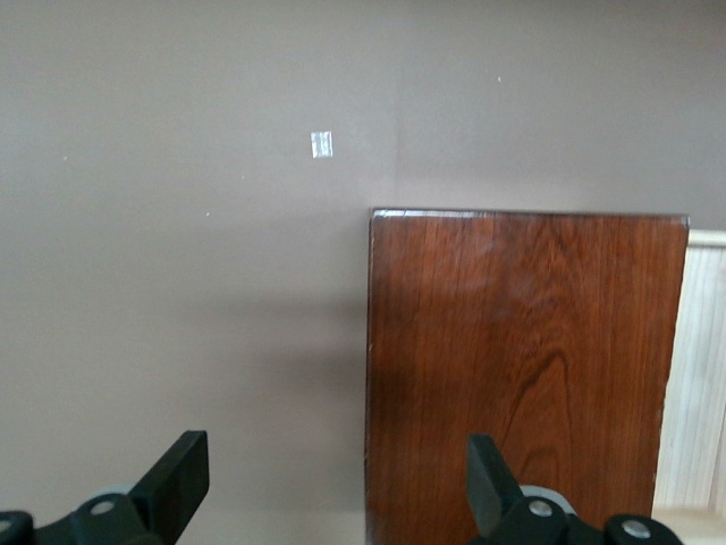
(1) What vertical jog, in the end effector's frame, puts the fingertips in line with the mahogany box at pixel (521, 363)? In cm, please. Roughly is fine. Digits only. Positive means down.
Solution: 3
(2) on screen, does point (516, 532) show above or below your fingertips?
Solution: below
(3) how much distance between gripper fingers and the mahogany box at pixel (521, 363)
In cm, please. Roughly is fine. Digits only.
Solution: 24
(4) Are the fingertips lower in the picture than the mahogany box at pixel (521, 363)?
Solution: yes
